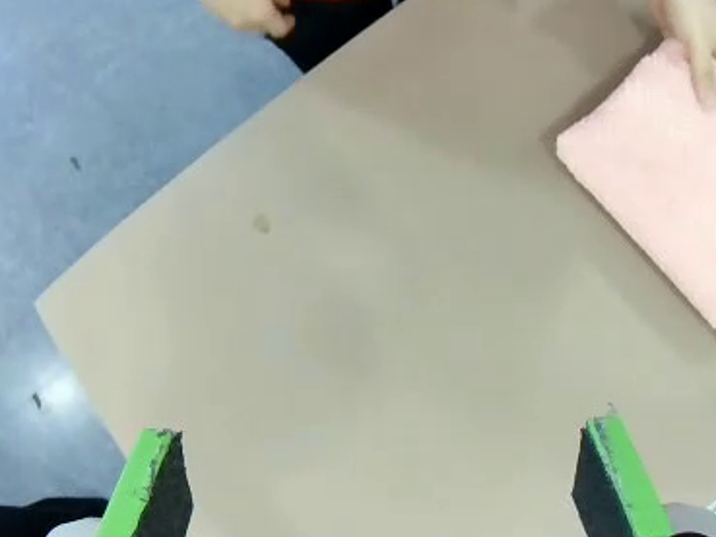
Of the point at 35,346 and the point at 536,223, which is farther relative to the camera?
the point at 35,346

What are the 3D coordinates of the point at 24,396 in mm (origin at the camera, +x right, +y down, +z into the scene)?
(-866, 335, 1668)

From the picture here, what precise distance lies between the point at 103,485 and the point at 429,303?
1.268 metres

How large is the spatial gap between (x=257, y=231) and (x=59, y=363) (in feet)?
3.934

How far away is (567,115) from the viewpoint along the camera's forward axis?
0.679 meters

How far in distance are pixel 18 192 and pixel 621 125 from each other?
1650mm

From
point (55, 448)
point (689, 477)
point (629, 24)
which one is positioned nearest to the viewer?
point (689, 477)

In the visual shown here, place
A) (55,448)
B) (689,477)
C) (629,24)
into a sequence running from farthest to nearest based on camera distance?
(55,448)
(629,24)
(689,477)

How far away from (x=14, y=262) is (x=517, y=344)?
152.5cm

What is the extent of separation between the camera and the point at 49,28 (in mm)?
1855

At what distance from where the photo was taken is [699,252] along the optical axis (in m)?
0.582

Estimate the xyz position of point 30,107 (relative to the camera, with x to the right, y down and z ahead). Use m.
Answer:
(-0.932, -0.448, 1.812)

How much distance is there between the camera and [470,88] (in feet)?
2.291

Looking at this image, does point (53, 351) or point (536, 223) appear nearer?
point (536, 223)

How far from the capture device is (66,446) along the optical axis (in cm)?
163.0

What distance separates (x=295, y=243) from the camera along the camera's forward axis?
27.34 inches

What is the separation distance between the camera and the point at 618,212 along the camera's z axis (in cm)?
61.2

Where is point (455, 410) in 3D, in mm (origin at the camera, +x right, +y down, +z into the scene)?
(90, 133, 644)

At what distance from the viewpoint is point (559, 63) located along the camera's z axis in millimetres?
690

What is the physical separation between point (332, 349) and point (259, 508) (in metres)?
0.173

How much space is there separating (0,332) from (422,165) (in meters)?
1.462

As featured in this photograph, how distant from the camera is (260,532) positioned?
0.649 meters

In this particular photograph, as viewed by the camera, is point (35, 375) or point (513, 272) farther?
point (35, 375)
